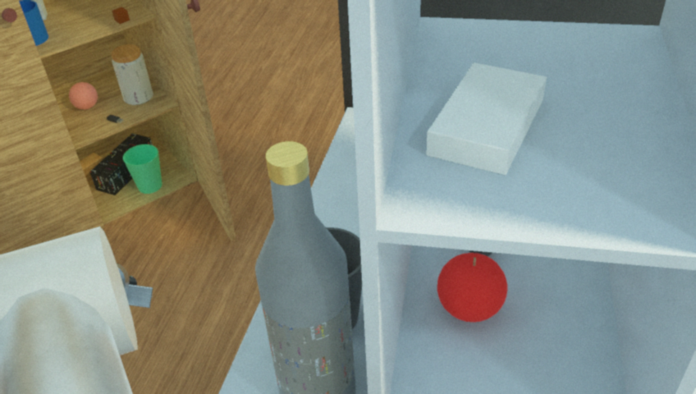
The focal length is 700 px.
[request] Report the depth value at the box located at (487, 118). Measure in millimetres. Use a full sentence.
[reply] The estimated depth of the box located at (487, 118) from the camera is 521 millimetres.
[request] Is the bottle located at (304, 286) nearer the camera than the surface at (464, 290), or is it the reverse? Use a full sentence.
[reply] Between the bottle located at (304, 286) and the surface at (464, 290), the one more in the foreground is the bottle located at (304, 286).
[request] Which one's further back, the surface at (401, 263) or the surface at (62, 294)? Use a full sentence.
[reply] For the surface at (401, 263) versus the surface at (62, 294), the deeper object is the surface at (401, 263).
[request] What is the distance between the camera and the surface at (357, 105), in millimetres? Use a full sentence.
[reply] The depth of the surface at (357, 105) is 407 millimetres.
